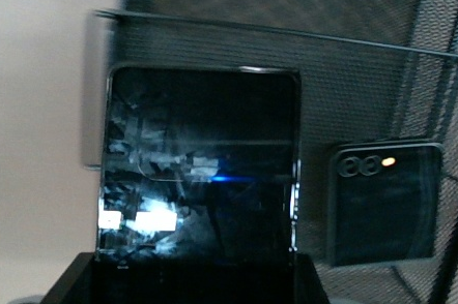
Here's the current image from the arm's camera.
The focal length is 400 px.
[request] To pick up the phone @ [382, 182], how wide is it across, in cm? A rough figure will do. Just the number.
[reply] 7
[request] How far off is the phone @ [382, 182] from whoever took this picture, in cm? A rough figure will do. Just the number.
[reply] 25
